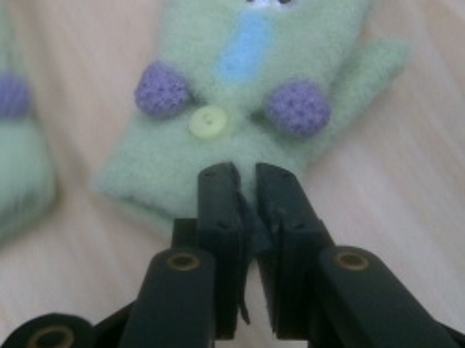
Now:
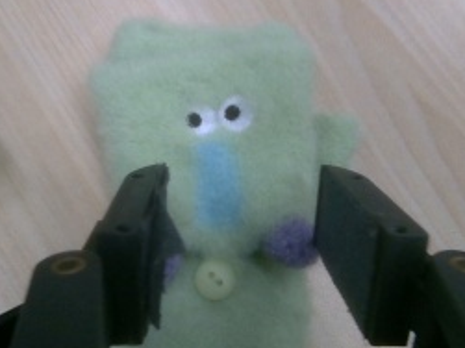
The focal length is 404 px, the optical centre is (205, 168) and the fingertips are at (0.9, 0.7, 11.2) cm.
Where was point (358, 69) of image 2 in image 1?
[445, 79]
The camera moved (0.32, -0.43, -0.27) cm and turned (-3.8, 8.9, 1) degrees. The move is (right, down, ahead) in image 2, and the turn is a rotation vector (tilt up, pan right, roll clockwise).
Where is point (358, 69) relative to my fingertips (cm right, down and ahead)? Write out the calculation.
Same point in image 1: (445, 79)
Lens distortion: small
With the camera's turn undone = (445, 79) rotated by (3.8, -8.9, -1) degrees = (368, 55)
Shift in y = 55 - 69 = -14 px
Pixels from centre = 55 - 168 = -113 px
Depth = (focal length * move down - pixels from centre * move ahead) / shift = (404 * (-0.43) - (-113) * (-0.27)) / (-14) = (-173.72 - 30.51) / (-14) = -204.23 / (-14) = 14.6 cm
Right of the camera = (x - centre x) * depth / focal length = (358 - 205) * 14.6 / 404 = 5.5 cm
Down from the camera = (y - centre y) * depth / focal length = (69 - 168) * 14.6 / 404 = -3.6 cm
From the fingertips = (right, down, depth) - fingertips = (5.5, -3.6, 14.6) - (0.9, 0.7, 11.2) = (4.6, -4.3, 3.4) cm
Is that point where the fingertips would close? no
